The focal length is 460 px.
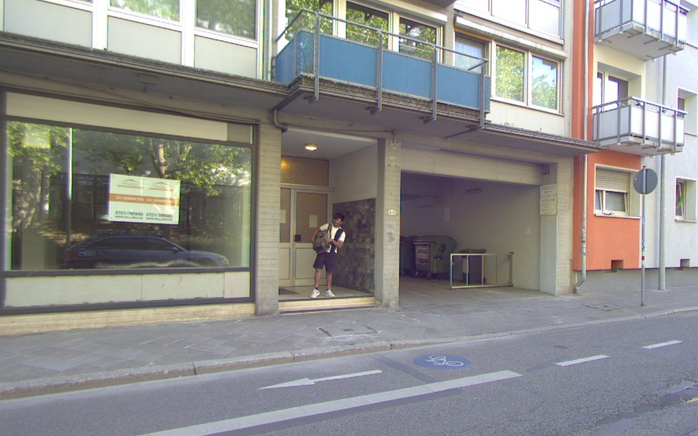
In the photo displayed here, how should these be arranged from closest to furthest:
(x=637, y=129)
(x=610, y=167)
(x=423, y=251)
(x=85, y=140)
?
1. (x=85, y=140)
2. (x=637, y=129)
3. (x=610, y=167)
4. (x=423, y=251)

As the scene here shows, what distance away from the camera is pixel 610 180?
42.9 feet

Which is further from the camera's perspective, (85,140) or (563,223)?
(563,223)

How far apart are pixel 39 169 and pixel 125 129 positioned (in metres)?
5.41

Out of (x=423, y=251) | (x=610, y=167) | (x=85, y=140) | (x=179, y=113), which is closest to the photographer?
(x=179, y=113)

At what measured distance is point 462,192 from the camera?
15.3 metres

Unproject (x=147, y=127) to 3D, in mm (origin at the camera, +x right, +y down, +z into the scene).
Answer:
(-3193, -1384, 7655)

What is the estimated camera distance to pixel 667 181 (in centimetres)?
1384

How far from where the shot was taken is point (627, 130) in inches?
438

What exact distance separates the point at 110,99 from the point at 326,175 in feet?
17.3

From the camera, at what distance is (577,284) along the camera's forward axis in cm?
1214

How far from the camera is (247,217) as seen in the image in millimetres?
8342

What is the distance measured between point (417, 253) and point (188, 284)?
9296mm

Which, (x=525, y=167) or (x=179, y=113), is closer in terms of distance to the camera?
(x=179, y=113)

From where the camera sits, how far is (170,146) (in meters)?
8.73

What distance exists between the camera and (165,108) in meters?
7.81

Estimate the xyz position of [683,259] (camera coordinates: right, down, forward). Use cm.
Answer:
(1095, 129, 1433)

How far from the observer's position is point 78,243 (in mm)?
19337

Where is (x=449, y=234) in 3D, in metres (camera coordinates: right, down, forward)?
(3.45, 0.55, 15.54)

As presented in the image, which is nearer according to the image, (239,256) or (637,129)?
(239,256)

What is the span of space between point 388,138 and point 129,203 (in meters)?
4.89

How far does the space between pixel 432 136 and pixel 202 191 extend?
6661 millimetres

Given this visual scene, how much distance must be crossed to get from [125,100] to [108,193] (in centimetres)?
143
